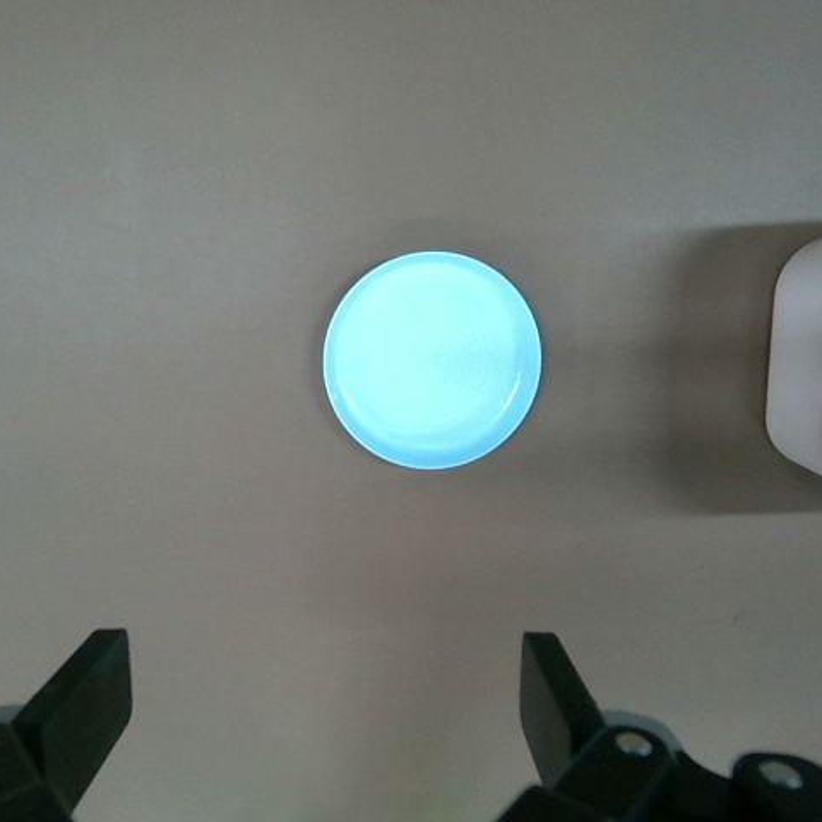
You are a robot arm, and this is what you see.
Input: Work out how far the gripper fingertips are from the blue plate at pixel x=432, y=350.
Output: 43 centimeters
